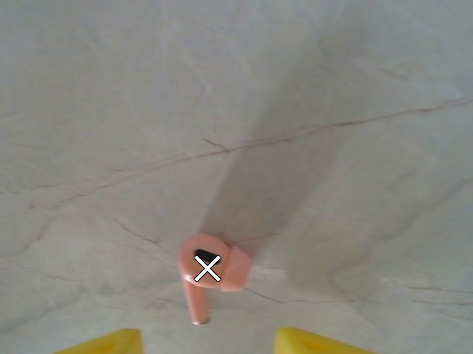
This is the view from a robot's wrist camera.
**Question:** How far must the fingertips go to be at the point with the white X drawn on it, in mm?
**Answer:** 23 mm

